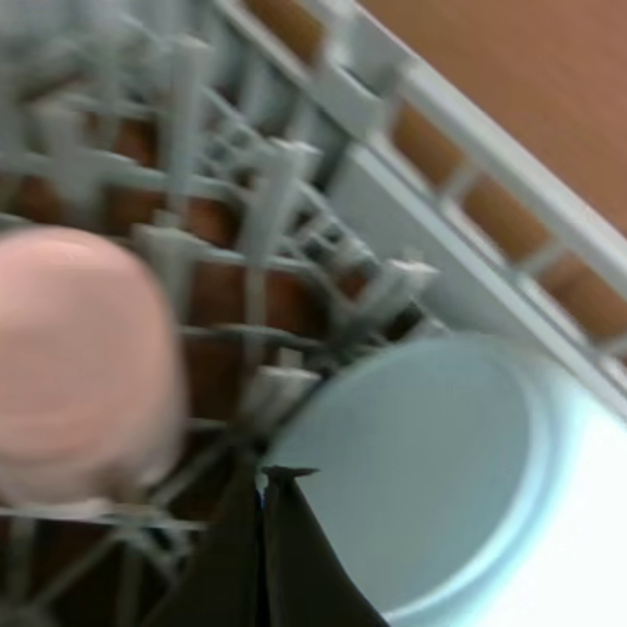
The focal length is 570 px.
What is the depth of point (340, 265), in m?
0.261
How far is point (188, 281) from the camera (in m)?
0.256
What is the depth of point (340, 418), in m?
0.190
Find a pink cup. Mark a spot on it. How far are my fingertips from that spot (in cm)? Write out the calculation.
Where the fingertips would meet: pixel (248, 518), depth ≈ 9.5 cm
Pink cup: pixel (42, 357), depth ≈ 13.5 cm
Forward = object depth - fingertip depth = 13.5 - 9.5 = 4.0 cm
Right of the fingertips ≈ -4.9 cm
Down from the fingertips ≈ -2.4 cm
Total distance = sqrt(forward^2 + right^2 + down^2) = sqrt(4.0^2 + (-4.9)^2 + (-2.4)^2) = 6.8 cm
